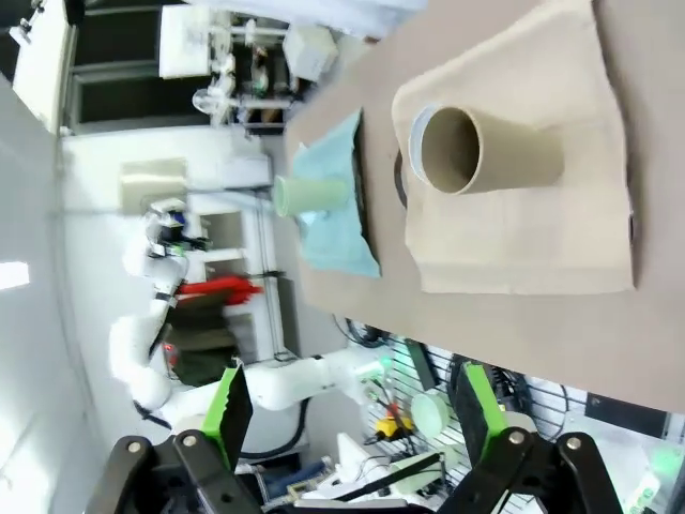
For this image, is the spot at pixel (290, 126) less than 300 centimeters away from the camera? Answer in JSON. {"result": true}
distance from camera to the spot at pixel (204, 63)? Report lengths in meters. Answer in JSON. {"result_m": 2.662}
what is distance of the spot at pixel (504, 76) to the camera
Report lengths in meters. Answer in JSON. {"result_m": 0.437}
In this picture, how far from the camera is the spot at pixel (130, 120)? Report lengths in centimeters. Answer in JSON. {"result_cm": 349.0}
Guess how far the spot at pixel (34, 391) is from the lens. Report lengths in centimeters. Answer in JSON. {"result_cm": 229.4}
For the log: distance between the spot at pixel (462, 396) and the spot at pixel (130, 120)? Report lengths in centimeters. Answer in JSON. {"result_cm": 440.4}
